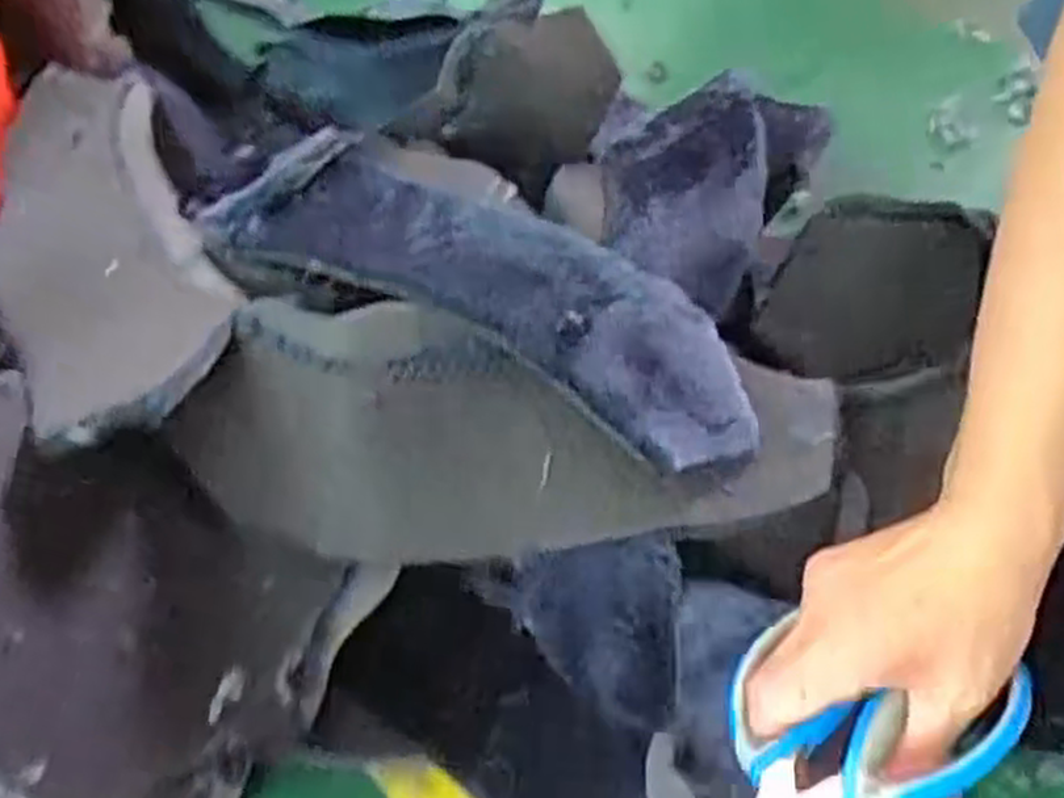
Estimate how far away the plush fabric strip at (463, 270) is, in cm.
44.2
